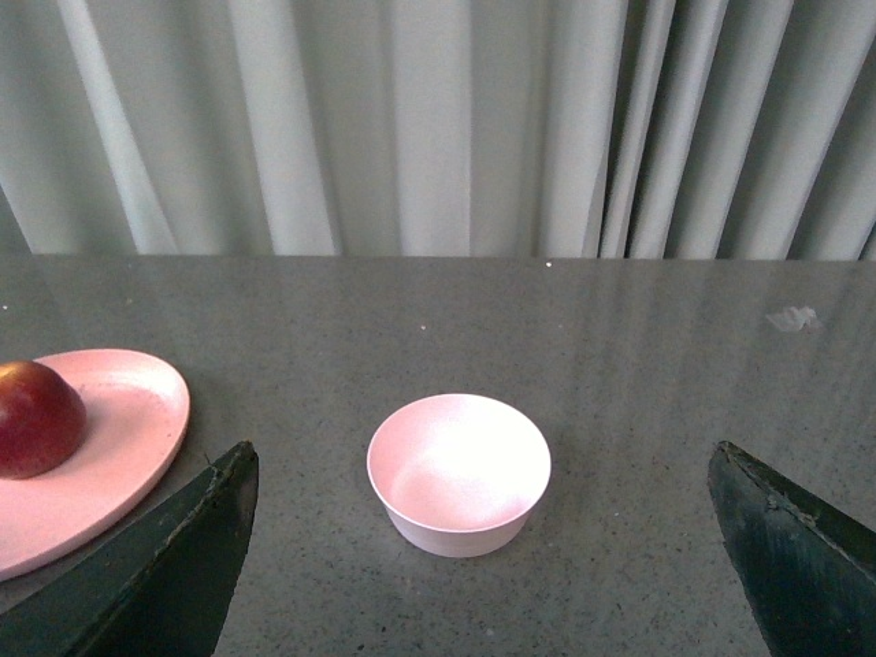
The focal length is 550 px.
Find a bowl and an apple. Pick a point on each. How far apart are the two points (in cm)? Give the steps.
Bowl: pixel (459, 471), depth ≈ 40.8 cm
Apple: pixel (33, 419), depth ≈ 37.9 cm
Difference across the image ≈ 30.3 cm
Depth difference = 40.8 - 37.9 = 2.9 cm
Total distance = √(difference across the image² + depth difference²) = √(30.3² + 2.9²) = 30.4 cm
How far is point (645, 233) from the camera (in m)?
0.677
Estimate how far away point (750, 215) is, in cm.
67.0
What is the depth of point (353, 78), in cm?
61.1
